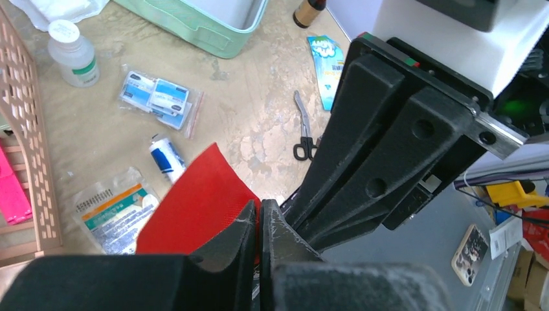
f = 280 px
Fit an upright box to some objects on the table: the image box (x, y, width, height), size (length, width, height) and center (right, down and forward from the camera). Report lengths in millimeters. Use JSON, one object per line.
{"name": "white plastic bottle", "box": [48, 19, 52, 68], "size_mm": [41, 36, 101], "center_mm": [-251, -117, 353]}
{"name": "plastic packet", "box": [118, 70, 85, 69], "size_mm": [114, 79, 17], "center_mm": [-174, -84, 431]}

